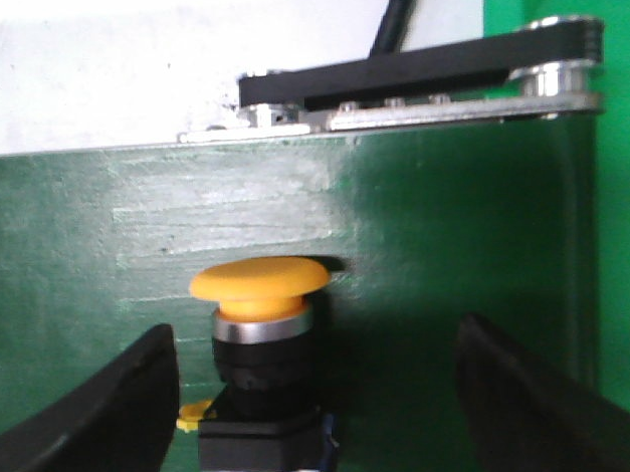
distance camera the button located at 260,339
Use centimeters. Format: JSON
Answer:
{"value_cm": 14.0}
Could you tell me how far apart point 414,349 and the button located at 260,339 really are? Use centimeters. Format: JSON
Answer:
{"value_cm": 5.1}
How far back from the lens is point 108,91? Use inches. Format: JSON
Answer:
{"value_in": 9.5}
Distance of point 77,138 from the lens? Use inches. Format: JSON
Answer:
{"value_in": 9.5}
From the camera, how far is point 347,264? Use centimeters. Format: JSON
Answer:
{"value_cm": 16.1}
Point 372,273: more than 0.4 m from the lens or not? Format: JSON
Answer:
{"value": false}
